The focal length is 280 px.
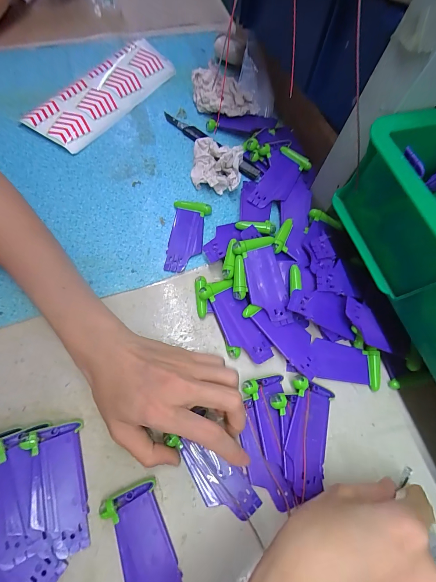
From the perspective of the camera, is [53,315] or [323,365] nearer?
[53,315]

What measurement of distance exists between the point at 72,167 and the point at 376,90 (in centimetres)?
32.9

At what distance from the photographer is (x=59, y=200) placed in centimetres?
32.3

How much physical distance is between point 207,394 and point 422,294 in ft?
0.579

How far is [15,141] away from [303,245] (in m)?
0.377

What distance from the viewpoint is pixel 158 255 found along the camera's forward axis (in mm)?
309

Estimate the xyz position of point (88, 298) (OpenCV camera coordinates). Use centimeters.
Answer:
(-11.6, 0.7, 24.9)

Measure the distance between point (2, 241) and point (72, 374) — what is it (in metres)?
0.132

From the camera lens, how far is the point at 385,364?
28.0 cm

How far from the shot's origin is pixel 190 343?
277 millimetres

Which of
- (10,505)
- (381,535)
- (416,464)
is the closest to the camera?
(381,535)

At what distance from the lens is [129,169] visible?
1.146 feet

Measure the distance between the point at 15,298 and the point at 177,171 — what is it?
0.761 feet

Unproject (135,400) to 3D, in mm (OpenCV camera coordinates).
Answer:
(-63, 84, 211)

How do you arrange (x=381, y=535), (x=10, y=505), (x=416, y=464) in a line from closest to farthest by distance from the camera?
(x=381, y=535), (x=10, y=505), (x=416, y=464)

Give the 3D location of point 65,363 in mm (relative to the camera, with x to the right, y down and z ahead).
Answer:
(-144, 68, 261)

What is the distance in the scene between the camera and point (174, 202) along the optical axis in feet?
1.086

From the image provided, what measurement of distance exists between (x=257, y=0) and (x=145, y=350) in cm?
43.1

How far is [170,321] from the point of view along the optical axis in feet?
0.929

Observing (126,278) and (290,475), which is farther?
(126,278)

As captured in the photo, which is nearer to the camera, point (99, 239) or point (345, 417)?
point (345, 417)

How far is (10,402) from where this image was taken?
0.800 ft

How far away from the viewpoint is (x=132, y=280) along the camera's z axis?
0.966 ft
